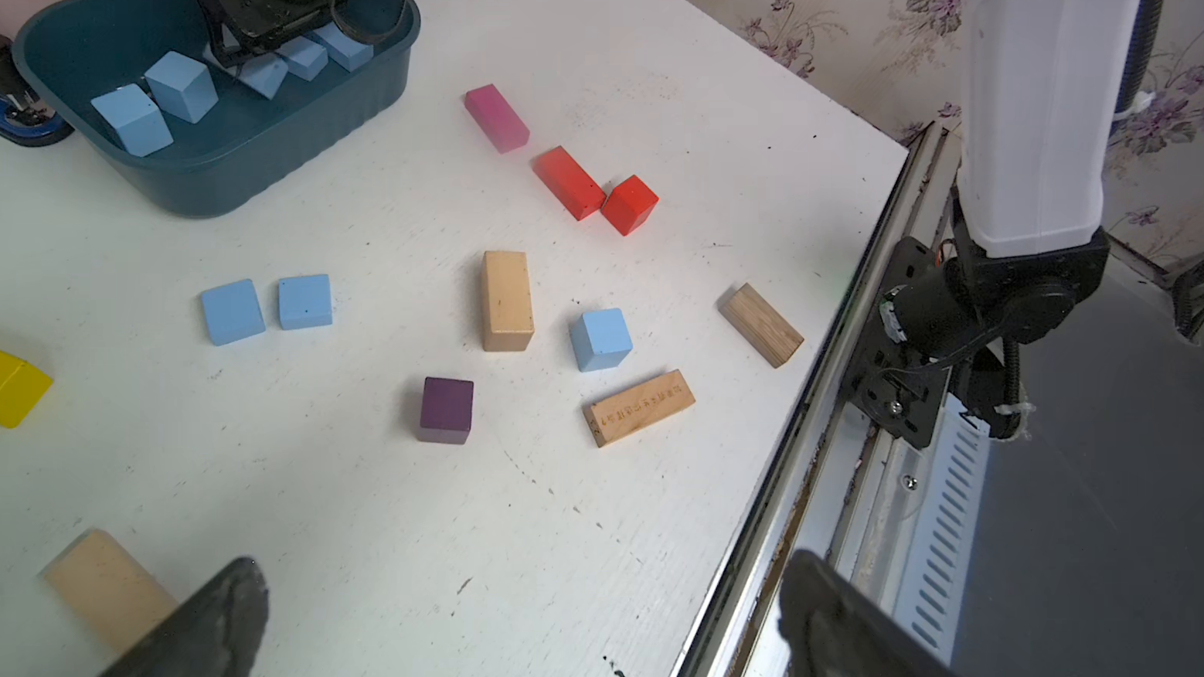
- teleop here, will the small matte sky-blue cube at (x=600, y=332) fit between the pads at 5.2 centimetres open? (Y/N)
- Y.
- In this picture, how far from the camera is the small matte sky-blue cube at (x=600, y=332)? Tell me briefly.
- Approximately 35.0 centimetres.
